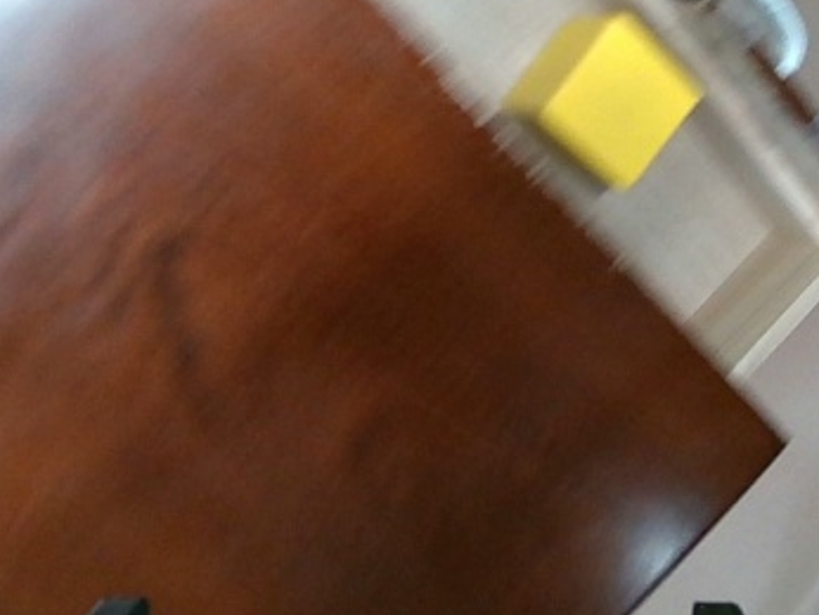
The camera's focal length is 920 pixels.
Input: Determine the physical width of the yellow block. In cm, please.
Output: roughly 6.4 cm
